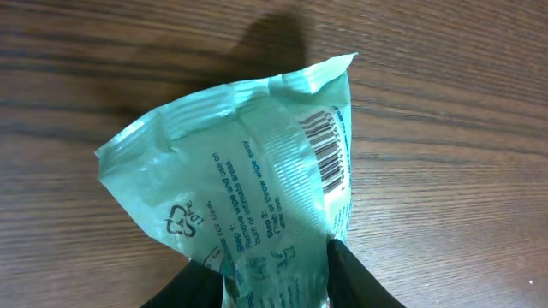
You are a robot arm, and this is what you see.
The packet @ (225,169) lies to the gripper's left.
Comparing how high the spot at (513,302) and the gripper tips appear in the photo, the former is lower.
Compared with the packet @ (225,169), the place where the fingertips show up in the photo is lower.
